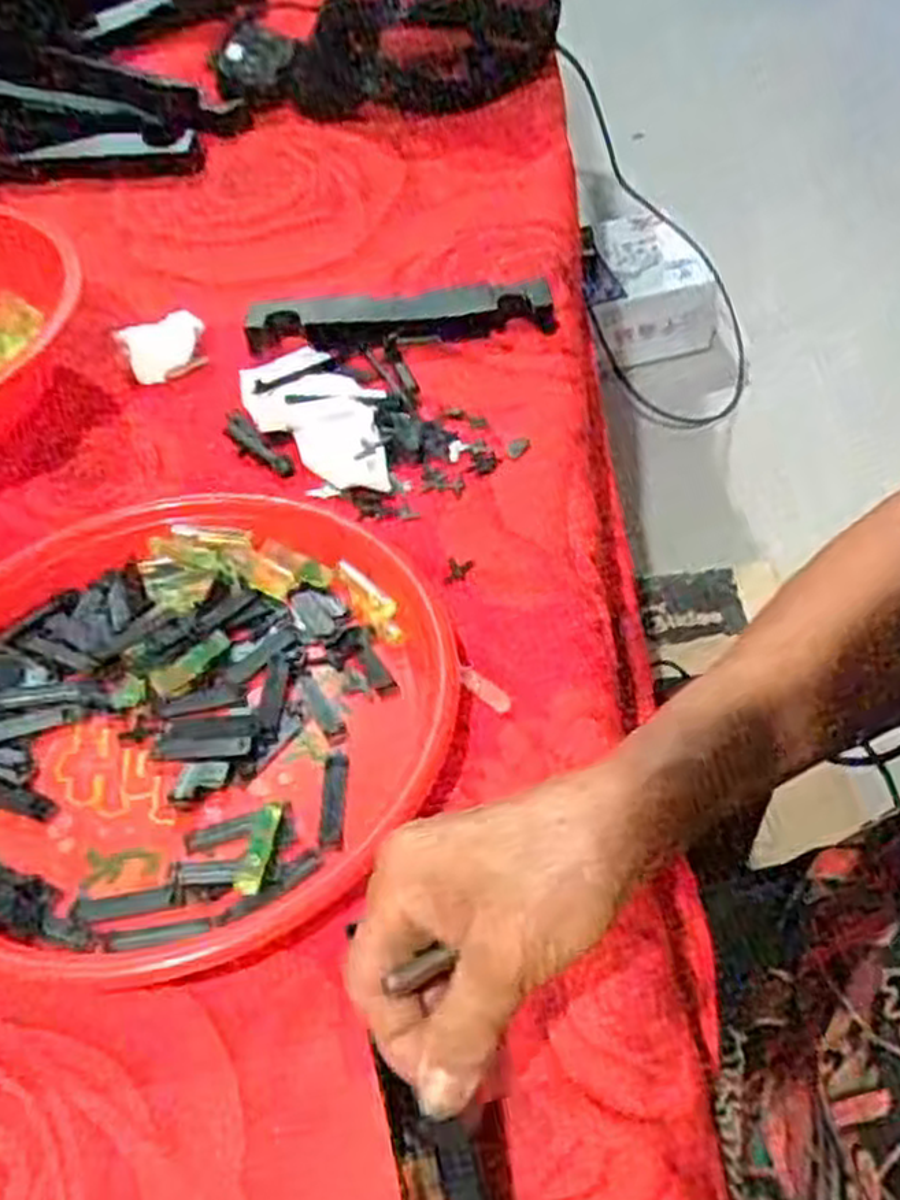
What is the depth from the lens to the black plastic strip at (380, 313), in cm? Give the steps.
Edges: (244, 333), (556, 305)
Physical size across the line of sight ≈ 19.7 cm
Apparent size = √((556 − 244)² + (333 − 305)²) = 313 px
Focal length ≈ 1030 px
Distance from the camera = focal length × physical size ÷ apparent size = 1030 × 19.7 ÷ 313 = 64.8 cm
